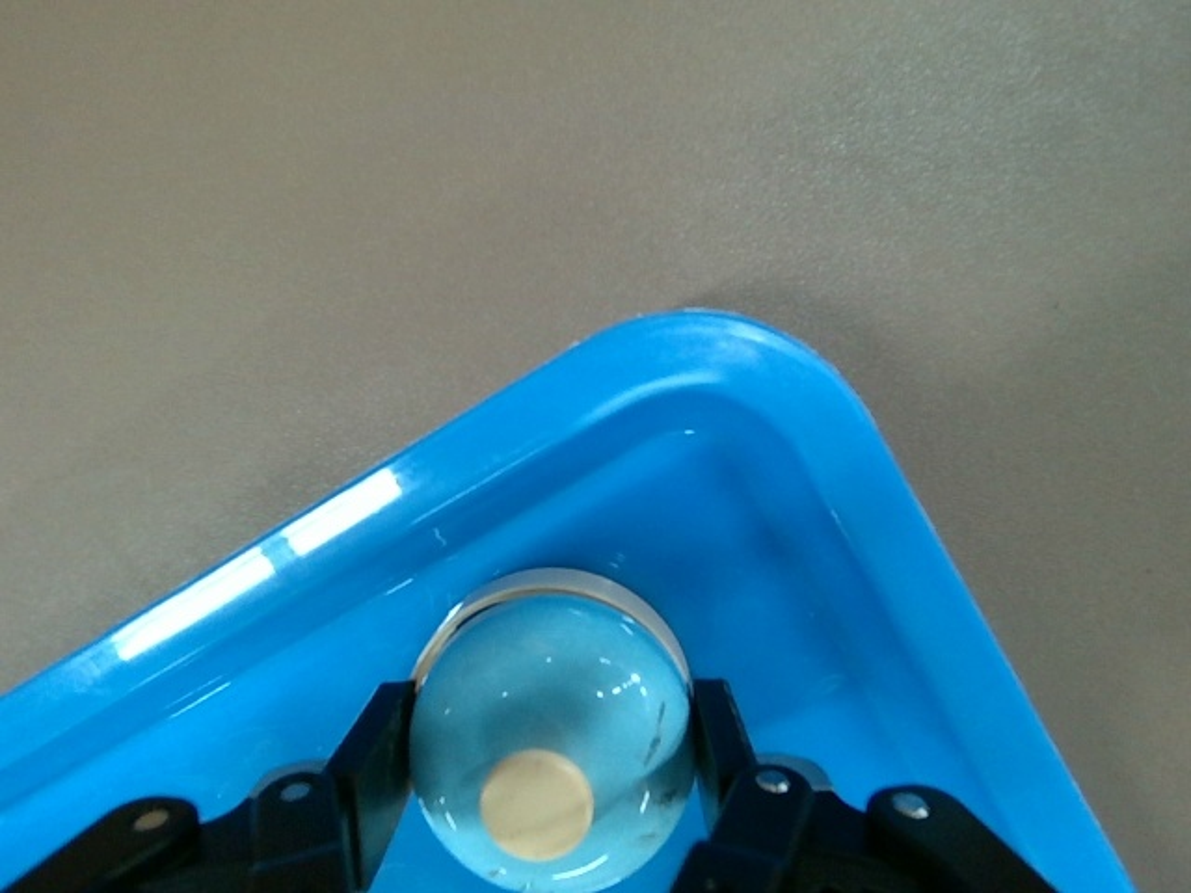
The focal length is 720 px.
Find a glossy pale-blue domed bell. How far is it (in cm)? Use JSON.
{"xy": [546, 719], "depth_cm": 12.8}
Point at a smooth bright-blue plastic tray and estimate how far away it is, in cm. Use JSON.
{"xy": [892, 575], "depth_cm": 13.1}
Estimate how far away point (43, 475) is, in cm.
18.0
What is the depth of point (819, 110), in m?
0.151
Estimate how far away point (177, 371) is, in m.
0.173
